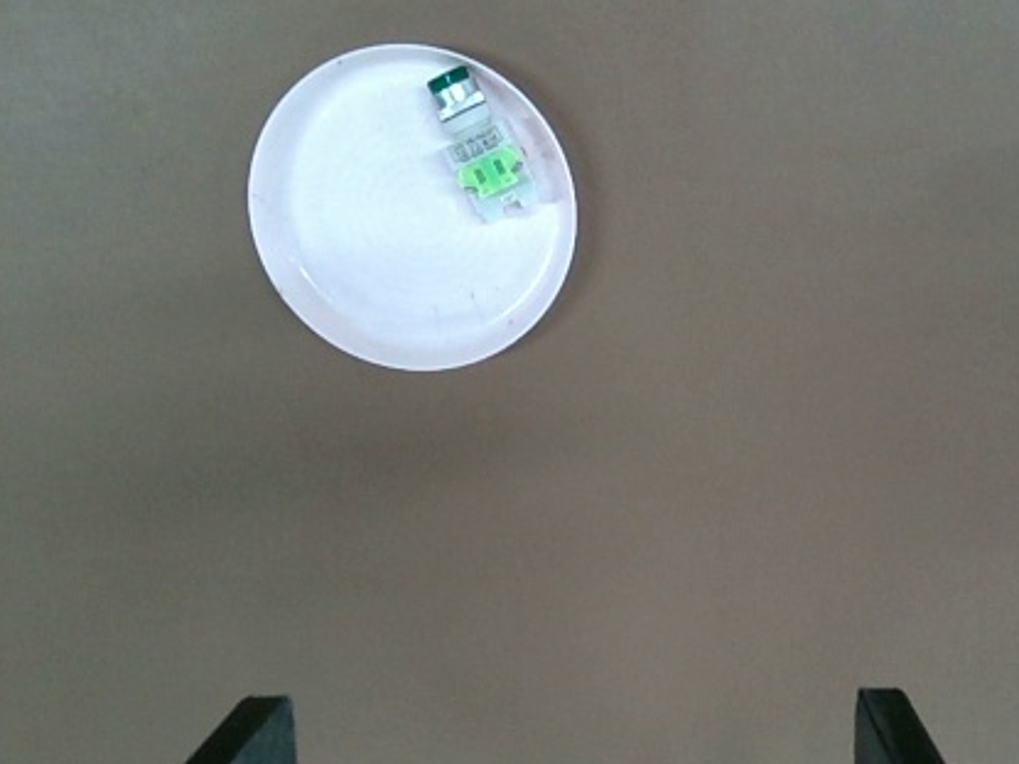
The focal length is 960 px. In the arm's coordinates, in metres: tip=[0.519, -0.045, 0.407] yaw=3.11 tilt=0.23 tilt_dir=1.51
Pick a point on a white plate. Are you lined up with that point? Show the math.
White plate: pixel (374, 244)
Going straight down, the gripper lands at: (626, 239)
Offset right in the picture ≈ -0.147 m
Offset up in the picture ≈ 0.001 m
Picture right, in the arm's axes = (cos(yaw), sin(yaw)) = (cos(3.11), sin(3.11)) = (-1.000, 0.032)
Picture up, in the arm's axes = (-sin(yaw), cos(yaw)) = (-0.032, -1.000)
Move = offset right × picture right + offset up × picture up = -0.147 × (-1.000, 0.032) + 0.001 × (-0.032, -1.000) = (0.147, -0.006) m
New position = tip + move = (0.519, -0.045) + (0.147, -0.006) = (0.666, -0.051) m
Distance to move = √(0.147² + (-0.006)²) = 0.147 m
Lined up (within 0.02 m)? 0.147 ≥ 0.02, so no
